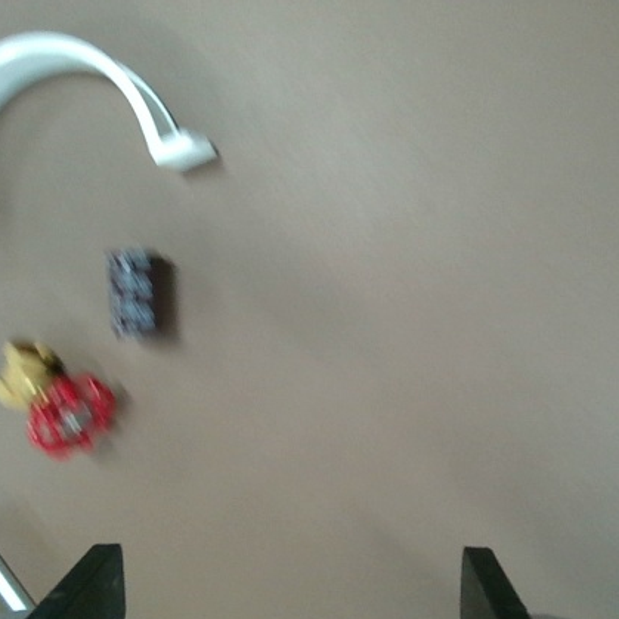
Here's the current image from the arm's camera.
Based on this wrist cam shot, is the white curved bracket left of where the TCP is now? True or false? True
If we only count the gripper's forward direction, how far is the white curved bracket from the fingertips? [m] 0.181 metres
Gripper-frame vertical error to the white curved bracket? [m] Up 0.218 metres
